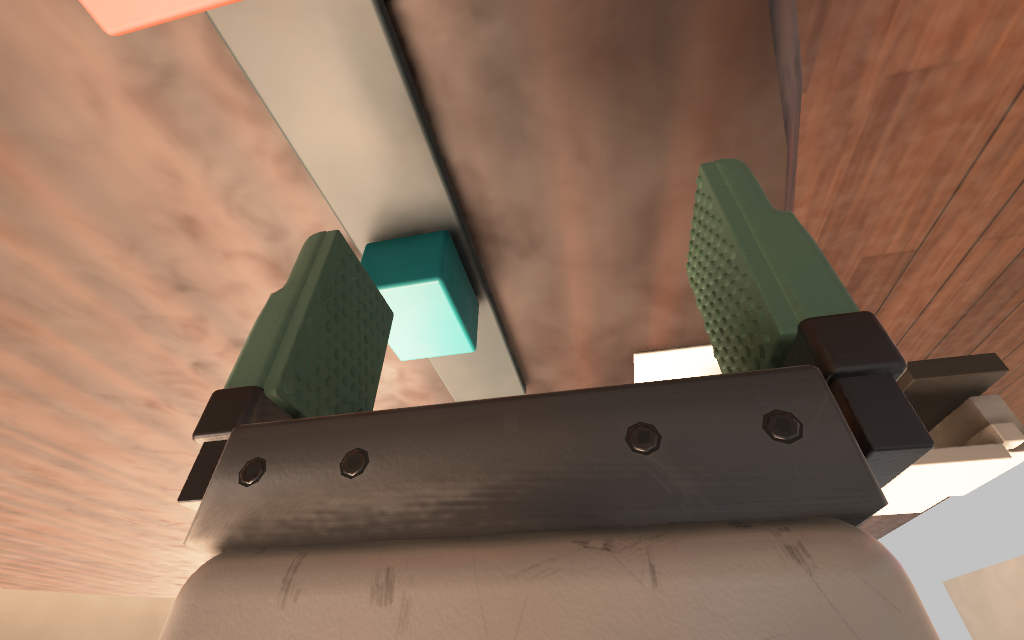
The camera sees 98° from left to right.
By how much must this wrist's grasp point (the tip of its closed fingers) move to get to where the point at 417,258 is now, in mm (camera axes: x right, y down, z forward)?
(-40, -4, 48)

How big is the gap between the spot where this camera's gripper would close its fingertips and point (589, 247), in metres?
0.08

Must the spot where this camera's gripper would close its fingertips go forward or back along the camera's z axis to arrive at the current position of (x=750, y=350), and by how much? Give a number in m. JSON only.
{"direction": "back", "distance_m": 0.040}

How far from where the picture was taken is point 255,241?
0.20m

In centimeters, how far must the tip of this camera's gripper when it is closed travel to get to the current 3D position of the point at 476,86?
6.4

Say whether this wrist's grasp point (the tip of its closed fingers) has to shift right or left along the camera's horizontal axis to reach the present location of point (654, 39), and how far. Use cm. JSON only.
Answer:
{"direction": "right", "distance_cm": 4.2}

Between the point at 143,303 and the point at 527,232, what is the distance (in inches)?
8.17

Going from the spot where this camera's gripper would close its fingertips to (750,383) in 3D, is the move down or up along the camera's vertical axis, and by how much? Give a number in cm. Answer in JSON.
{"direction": "down", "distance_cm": 2.9}

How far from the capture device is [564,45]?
140 millimetres

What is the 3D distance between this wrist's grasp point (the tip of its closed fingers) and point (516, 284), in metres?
0.10

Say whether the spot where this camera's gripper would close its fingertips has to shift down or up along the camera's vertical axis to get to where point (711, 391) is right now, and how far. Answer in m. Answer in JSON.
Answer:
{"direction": "down", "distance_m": 0.030}

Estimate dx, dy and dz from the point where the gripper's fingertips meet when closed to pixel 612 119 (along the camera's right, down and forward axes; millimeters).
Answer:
(33, -51, 29)

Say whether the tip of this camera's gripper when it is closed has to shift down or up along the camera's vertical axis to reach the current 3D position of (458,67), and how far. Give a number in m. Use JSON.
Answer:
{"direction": "up", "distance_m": 0.062}

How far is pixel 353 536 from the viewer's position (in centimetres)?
6.1

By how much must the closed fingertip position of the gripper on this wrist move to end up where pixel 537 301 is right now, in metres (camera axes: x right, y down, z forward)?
(0.011, 0.010, 0.105)

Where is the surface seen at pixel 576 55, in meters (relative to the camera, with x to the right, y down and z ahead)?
(0.021, -0.085, 0.142)

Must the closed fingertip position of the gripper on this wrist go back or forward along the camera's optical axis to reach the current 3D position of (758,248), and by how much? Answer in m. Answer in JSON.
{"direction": "back", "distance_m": 0.043}

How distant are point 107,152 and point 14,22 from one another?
4.3 cm

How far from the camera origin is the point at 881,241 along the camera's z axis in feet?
3.91

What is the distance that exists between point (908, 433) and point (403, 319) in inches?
6.32
